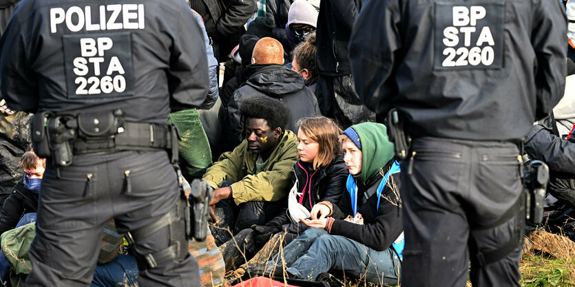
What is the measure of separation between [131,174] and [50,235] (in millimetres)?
482

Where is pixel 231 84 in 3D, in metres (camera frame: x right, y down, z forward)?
(-0.59, -0.63, 7.25)

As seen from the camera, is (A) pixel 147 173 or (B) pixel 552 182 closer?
(A) pixel 147 173

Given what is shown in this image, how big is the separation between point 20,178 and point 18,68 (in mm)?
3431

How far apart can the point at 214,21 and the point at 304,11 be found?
40.1 inches

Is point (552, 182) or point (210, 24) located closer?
point (552, 182)

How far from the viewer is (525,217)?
338 centimetres

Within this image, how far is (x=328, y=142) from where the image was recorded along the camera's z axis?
17.7 ft

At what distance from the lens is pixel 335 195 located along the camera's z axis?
5312mm

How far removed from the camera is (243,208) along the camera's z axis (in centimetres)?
571

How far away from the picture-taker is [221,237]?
5.60 m

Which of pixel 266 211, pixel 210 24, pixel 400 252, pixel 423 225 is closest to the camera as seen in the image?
pixel 423 225

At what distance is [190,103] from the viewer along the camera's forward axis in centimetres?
367

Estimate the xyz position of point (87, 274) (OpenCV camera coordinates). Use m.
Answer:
(-0.99, 0.65, 3.38)

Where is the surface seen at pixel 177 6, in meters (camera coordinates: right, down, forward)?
(-0.57, -0.71, 3.52)

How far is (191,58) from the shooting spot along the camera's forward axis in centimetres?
358

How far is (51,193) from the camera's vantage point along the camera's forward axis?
10.9 ft

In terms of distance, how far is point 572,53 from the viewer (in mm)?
6703

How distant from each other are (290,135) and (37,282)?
3047 mm

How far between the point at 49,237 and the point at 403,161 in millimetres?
1756

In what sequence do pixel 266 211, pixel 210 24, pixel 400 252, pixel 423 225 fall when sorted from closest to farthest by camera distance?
pixel 423 225
pixel 400 252
pixel 266 211
pixel 210 24

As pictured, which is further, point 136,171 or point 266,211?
point 266,211

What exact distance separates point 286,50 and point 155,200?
5.31 m
